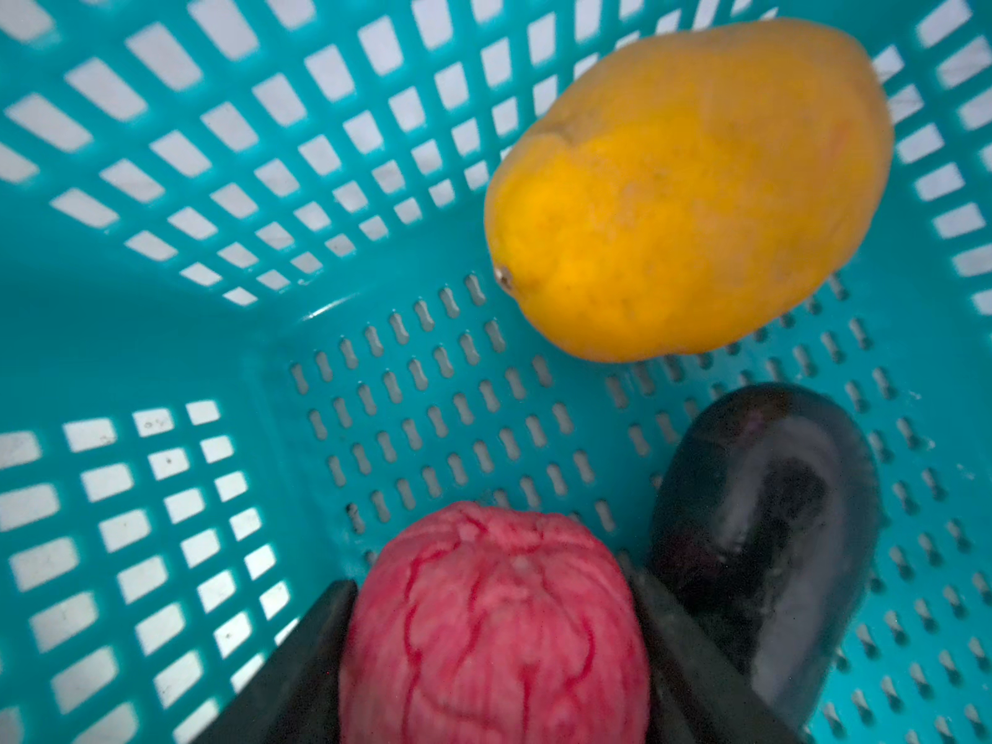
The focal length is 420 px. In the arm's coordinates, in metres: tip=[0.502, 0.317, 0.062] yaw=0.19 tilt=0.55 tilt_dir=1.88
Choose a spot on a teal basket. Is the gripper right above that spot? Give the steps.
Teal basket: pixel (224, 360)
Where the gripper would land: (483, 598)
Gap right in the image ≈ -0.078 m
Gap up in the image ≈ 0.054 m
Image right, in the arm's axes = (cos(yaw), sin(yaw)) = (cos(0.19), sin(0.19)) = (0.982, 0.189)
Image up, in the arm's axes = (-sin(yaw), cos(yaw)) = (-0.189, 0.982)
Move = gap right × image right + gap up × image up = -0.078 × (0.982, 0.189) + 0.054 × (-0.189, 0.982) = (-0.087, 0.038) m
Goal = tip + move = (0.502, 0.317) + (-0.087, 0.038) = (0.415, 0.355) m
Distance to move = √((-0.087)² + 0.038²) = 0.095 m
Lined up (within 0.02 m)? 0.095 ≥ 0.02, so no
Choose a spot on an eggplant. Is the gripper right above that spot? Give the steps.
Eggplant: pixel (766, 515)
Where the gripper would land: (483, 598)
Gap right in the image ≈ 0.061 m
Gap up in the image ≈ 0.019 m
Image right, in the arm's axes = (cos(yaw), sin(yaw)) = (cos(0.19), sin(0.19)) = (0.982, 0.189)
Image up, in the arm's axes = (-sin(yaw), cos(yaw)) = (-0.189, 0.982)
Move = gap right × image right + gap up × image up = 0.061 × (0.982, 0.189) + 0.019 × (-0.189, 0.982) = (0.056, 0.030) m
Goal = tip + move = (0.502, 0.317) + (0.056, 0.030) = (0.558, 0.347) m
Distance to move = √(0.056² + 0.030²) = 0.064 m
Lined up (within 0.02 m)? 0.064 ≥ 0.02, so no
